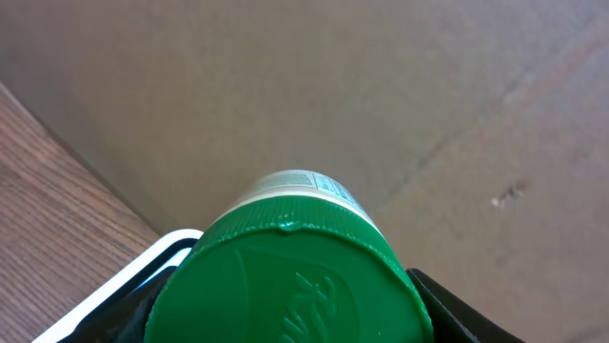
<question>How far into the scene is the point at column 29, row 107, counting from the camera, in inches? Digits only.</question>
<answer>11.9</answer>
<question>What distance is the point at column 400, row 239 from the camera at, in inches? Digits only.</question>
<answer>8.2</answer>
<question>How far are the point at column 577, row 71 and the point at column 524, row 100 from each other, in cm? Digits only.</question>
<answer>2.2</answer>
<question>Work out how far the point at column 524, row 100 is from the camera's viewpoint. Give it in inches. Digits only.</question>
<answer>6.1</answer>
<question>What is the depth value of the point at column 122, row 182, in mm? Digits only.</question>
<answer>299</answer>
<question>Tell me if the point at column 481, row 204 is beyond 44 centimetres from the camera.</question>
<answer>No.</answer>
